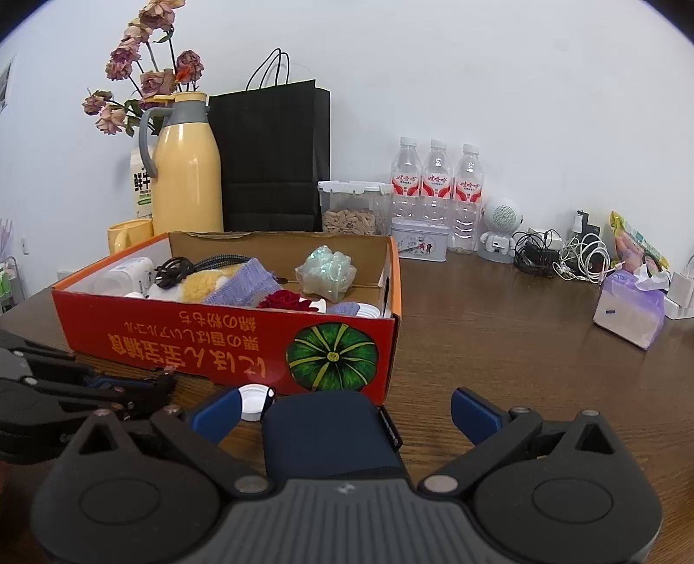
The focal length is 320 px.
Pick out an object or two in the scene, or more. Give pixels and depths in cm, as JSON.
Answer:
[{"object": "dark blue pouch", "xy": [330, 434], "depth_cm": 16.1}]

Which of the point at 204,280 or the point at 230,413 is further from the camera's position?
the point at 204,280

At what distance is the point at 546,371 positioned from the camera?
0.856 ft

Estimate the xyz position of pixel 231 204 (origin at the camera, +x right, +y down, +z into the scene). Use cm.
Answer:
(-23.9, -22.4, 60.9)

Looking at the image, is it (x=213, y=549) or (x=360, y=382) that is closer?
(x=213, y=549)

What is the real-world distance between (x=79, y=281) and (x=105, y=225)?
80.9cm

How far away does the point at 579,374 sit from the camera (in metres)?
0.25

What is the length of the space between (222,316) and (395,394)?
0.448 feet

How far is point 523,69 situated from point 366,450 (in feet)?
2.49

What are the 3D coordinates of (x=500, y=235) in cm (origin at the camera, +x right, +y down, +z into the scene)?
(31.2, -15.8, 59.4)

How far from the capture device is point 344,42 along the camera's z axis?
513 millimetres

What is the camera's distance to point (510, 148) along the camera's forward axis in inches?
21.70

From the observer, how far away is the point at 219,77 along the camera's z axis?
581 mm

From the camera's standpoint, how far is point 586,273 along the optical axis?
523mm

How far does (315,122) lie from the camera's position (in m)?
0.52

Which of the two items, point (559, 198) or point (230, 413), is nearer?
point (230, 413)

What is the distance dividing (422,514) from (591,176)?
0.80 m

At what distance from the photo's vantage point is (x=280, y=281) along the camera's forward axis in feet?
1.38
